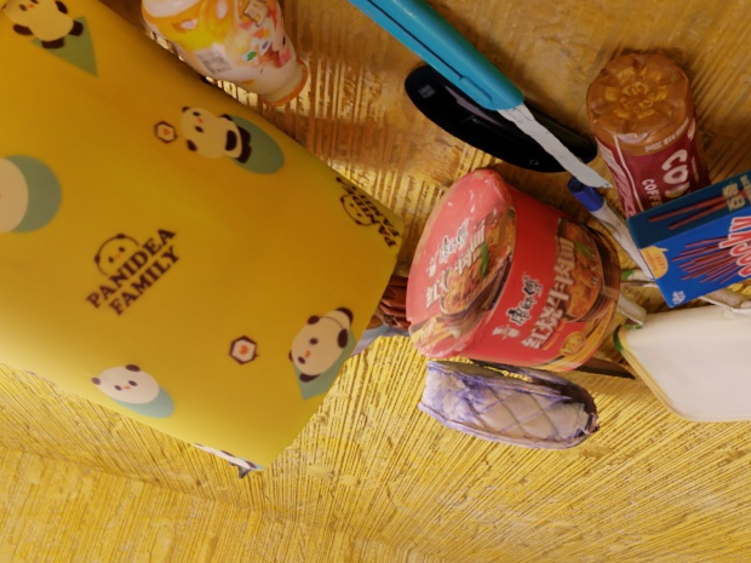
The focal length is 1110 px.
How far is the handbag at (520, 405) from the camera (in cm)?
109.1
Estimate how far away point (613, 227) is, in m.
0.799
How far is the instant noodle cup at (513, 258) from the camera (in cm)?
79.5
